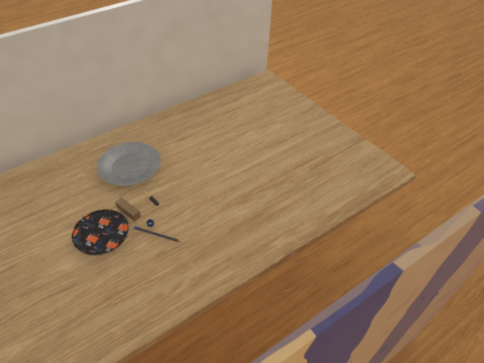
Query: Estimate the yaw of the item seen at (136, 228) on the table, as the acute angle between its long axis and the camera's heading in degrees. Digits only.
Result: 73
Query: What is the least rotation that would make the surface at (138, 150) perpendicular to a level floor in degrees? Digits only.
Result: 72
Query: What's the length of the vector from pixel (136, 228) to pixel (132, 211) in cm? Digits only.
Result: 4.9
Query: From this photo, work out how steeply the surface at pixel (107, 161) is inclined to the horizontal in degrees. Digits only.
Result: 18
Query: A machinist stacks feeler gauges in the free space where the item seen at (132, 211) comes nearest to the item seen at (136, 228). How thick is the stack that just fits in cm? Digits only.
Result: 2.0
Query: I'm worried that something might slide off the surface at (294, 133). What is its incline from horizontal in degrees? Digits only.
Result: 0
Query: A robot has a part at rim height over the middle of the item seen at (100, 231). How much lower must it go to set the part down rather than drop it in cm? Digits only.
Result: 1.1
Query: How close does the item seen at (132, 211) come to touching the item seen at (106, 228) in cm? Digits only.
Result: 1.0
